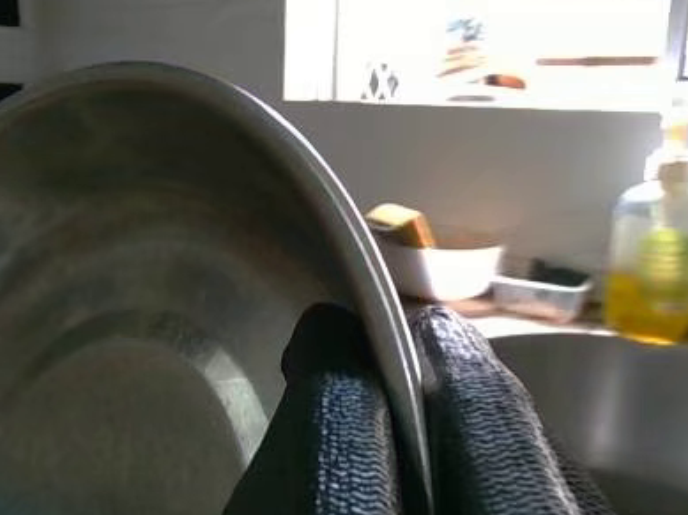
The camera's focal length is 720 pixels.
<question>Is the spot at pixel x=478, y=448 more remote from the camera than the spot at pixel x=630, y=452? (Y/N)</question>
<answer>N</answer>
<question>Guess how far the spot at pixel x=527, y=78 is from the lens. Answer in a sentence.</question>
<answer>Judging by eye, the spot at pixel x=527, y=78 is 38.4 inches from the camera.</answer>
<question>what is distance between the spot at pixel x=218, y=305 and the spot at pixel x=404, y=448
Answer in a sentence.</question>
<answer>The spot at pixel x=404, y=448 lies at a distance from the spot at pixel x=218, y=305 of about 3.2 inches.</answer>
